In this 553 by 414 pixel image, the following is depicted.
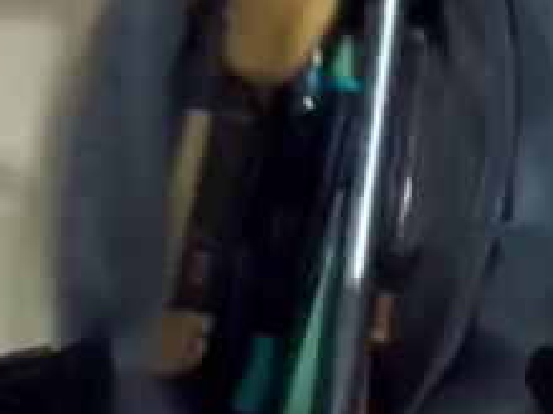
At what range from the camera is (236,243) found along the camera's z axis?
25.4 centimetres

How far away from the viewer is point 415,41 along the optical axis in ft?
0.828

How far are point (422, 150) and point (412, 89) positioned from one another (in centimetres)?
1.6

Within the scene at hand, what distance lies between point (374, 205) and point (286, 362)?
0.157ft

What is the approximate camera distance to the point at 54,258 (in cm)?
27.3

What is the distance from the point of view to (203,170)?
0.823ft

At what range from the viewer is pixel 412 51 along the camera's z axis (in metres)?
0.253

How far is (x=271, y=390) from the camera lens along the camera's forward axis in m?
0.253

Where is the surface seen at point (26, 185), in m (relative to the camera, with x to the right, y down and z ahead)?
(-0.074, -0.007, 0.268)

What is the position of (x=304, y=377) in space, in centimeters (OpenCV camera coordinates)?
(0.7, 4.6, 25.1)

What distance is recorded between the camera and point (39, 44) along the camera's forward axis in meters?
0.262

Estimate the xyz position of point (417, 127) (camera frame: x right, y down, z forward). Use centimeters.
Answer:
(3.6, -2.0, 25.7)

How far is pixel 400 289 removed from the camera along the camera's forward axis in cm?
26.1

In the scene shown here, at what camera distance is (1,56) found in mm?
260
